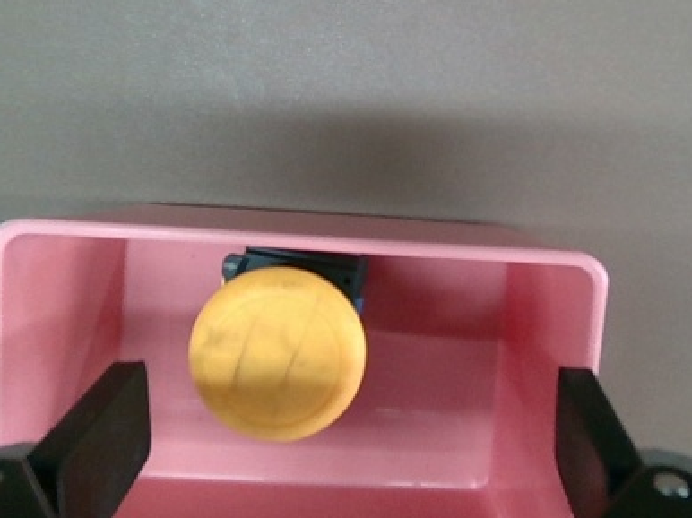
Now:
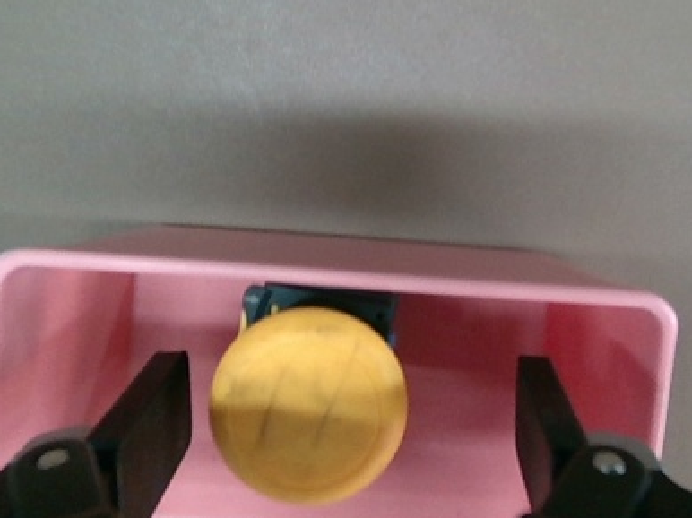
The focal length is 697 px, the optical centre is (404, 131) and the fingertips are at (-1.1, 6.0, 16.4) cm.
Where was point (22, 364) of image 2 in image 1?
[24, 325]
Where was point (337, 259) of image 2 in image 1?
[310, 228]
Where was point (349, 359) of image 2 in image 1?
[312, 310]
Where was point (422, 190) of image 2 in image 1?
[391, 171]
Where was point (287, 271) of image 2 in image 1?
[263, 237]
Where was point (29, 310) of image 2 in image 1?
[30, 274]
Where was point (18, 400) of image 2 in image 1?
[21, 360]
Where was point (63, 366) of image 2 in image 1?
[62, 326]
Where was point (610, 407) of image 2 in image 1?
[551, 354]
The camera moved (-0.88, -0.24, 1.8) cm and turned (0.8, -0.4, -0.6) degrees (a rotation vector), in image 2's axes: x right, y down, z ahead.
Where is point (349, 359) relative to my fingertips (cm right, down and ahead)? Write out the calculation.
Same point in image 1: (312, 310)
Lens distortion: small
With the camera's turn undone = (312, 310) rotated by (-0.8, 0.4, 0.6) degrees = (315, 319)
Disparity in y = 319 − 359 = -40 px
Pixels from centre = 319 − 131 = 188 px
Depth = (focal length × move down − pixels from centre × move ahead) ÷ disparity = (697 × (-0.24) − 188 × 1.8) ÷ (-40) = (-167.28 − 338.4) ÷ (-40) = -505.68 ÷ (-40) = 12.6 cm
Right of the camera = (x − centre x) × depth ÷ focal length = (349 − 404) × 12.6 ÷ 697 = -1.0 cm
Down from the camera = (y − centre y) × depth ÷ focal length = (359 − 131) × 12.6 ÷ 697 = 4.1 cm
Offset = (right, down, depth) − fingertips = (-1.0, 4.1, 12.6) − (-1.1, 6.0, 16.4) = (0.1, -1.9, -3.8) cm
Is that point where the fingertips would close? no
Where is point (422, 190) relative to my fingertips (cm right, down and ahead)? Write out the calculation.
Same point in image 1: (391, 171)
Lens distortion: small
With the camera's turn undone = (391, 171) rotated by (-0.8, 0.4, 0.6) degrees = (395, 181)
Disparity in x = 395 − 422 = -27 px
Pixels from centre = 395 − 404 = -9 px
Depth = (focal length × move right − pixels from centre × move ahead) ÷ disparity = (697 × (-0.88) − (-9) × 1.8) ÷ (-27) = (-613.36 − (-16.2)) ÷ (-27) = -597.16 ÷ (-27) = 22.1 cm
Right of the camera = (x − centre x) × depth ÷ focal length = (422 − 404) × 22.1 ÷ 697 = 0.6 cm
Down from the camera = (y − centre y) × depth ÷ focal length = (190 − 131) × 22.1 ÷ 697 = 1.9 cm
Offset = (right, down, depth) − fingertips = (0.6, 1.9, 22.1) − (-1.1, 6.0, 16.4) = (1.7, -4.1, 5.7) cm
Is that point where the fingertips would close? no
